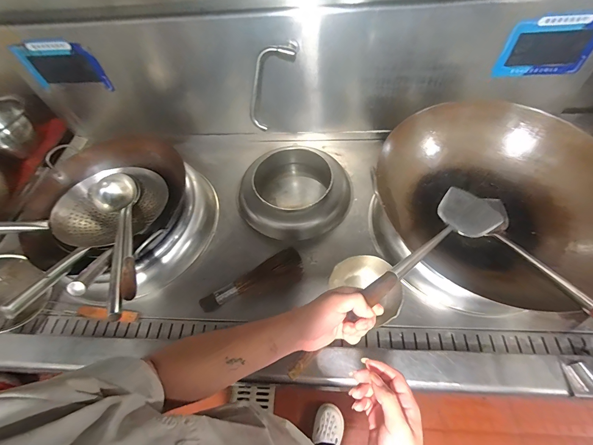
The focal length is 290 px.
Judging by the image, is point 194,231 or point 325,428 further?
point 325,428

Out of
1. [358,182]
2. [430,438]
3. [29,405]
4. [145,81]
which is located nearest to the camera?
[29,405]

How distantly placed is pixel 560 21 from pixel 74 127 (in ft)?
5.700

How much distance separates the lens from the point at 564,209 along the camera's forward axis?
2.470ft

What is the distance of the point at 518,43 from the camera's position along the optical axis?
825 millimetres

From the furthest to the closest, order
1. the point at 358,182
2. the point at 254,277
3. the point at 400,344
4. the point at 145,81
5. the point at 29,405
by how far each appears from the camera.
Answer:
the point at 145,81 → the point at 358,182 → the point at 254,277 → the point at 400,344 → the point at 29,405

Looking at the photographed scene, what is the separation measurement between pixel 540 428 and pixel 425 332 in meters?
1.071

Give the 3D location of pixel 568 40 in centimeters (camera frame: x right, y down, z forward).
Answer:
(77.6, -51.9, 81.7)

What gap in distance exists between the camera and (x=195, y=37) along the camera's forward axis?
3.303 feet

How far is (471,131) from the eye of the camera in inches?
33.15

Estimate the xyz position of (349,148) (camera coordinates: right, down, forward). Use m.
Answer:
(0.193, -0.269, 1.048)

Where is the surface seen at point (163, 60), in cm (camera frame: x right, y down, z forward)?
(-49.3, -60.1, 106.2)

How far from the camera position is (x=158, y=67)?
3.538 feet

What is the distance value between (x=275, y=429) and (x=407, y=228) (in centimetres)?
54.3

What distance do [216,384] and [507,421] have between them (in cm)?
147.1

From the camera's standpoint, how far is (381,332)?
73.8cm

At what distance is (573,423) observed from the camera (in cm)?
126.7

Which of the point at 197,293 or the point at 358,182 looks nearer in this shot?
the point at 197,293

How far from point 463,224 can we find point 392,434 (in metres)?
0.470

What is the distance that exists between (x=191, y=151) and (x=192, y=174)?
0.181 metres

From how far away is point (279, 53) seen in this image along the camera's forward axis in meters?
0.816

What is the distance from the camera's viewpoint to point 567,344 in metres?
0.691
